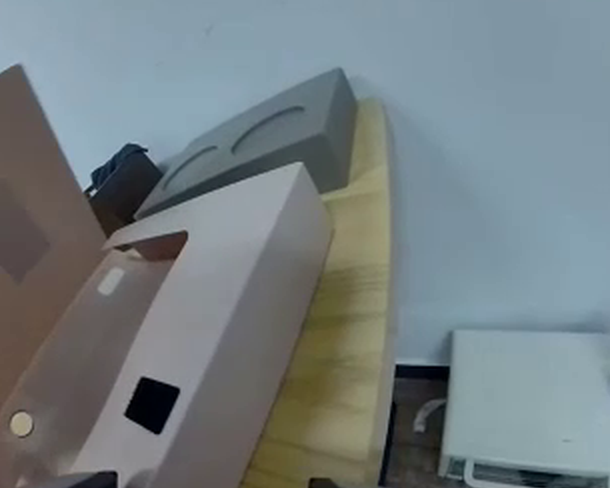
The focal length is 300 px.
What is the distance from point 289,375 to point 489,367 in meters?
0.53

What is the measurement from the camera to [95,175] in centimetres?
43.9

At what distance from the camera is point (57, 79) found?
386 mm

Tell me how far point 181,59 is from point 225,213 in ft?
1.13

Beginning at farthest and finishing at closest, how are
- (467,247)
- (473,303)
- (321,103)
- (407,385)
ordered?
(407,385), (473,303), (467,247), (321,103)

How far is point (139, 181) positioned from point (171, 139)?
9.5 centimetres

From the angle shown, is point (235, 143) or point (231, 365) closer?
point (231, 365)

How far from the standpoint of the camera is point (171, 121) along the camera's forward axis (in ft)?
1.42

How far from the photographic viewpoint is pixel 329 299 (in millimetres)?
176

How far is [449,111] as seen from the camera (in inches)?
14.42

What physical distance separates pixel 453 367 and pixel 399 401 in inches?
10.06

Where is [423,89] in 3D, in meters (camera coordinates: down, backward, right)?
(-0.180, -0.357, 0.139)

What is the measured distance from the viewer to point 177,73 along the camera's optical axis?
0.38m

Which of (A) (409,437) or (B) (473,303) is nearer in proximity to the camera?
(B) (473,303)

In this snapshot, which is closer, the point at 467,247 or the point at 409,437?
the point at 467,247

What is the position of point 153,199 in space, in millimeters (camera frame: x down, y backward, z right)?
(-60, -329, -171)

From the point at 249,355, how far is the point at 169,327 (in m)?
0.03

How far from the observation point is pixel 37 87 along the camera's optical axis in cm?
39.3

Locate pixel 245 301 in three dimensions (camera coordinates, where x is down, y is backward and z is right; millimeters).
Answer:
(20, -109, -22)

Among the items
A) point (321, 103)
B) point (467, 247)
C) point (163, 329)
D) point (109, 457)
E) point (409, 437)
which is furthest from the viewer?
point (409, 437)

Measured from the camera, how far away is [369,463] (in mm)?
105

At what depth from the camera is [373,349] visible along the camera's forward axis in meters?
0.14

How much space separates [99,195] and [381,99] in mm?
359
